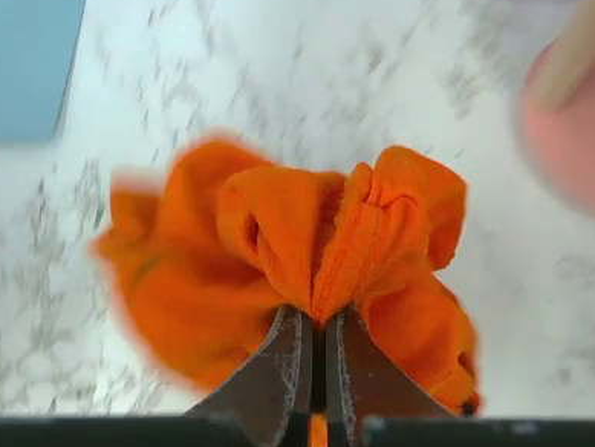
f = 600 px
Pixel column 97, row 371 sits 17.6 in from the camera.
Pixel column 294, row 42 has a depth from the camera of 21.2 in.
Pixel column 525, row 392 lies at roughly 16.7 in from the camera.
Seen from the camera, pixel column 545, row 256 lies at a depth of 18.1 in.
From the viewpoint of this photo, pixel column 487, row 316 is 17.5 in away.
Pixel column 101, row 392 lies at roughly 17.4 in from the camera.
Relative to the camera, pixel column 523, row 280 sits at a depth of 17.8 in.
